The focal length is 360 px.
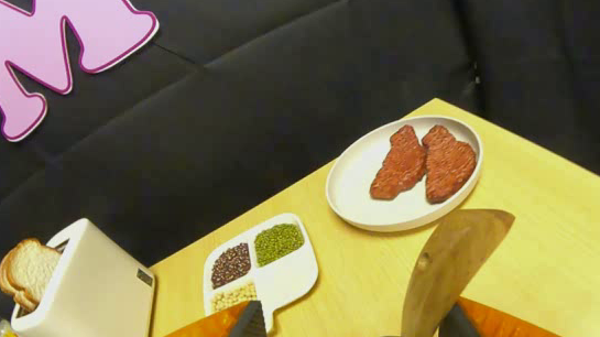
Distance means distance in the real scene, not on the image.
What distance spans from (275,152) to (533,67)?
59.0cm

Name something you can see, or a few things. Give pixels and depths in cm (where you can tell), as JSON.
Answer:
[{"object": "plate", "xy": [356, 187], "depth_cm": 46.9}, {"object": "white toaster", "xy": [86, 297], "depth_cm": 35.5}, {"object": "wooden spoon", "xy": [449, 259]}]

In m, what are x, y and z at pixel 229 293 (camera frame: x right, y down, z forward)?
(-0.088, 0.170, 0.396)

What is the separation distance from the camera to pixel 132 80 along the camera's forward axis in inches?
21.05

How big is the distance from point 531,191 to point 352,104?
1.347 ft

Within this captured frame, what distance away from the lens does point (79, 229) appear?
418 millimetres

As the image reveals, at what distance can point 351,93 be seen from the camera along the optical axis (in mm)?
654

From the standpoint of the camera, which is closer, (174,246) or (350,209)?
(350,209)

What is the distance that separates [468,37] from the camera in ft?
2.229

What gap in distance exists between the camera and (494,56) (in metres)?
0.669

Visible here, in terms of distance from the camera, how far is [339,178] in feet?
1.590

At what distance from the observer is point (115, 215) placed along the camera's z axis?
0.609 meters

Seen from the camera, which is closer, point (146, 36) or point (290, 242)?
point (290, 242)

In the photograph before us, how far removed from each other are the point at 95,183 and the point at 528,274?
0.671m

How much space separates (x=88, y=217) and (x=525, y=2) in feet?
3.295

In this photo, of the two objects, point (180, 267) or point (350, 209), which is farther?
point (180, 267)

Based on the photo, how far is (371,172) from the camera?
0.487 metres

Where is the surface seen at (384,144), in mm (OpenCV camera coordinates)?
(127, -40, 517)
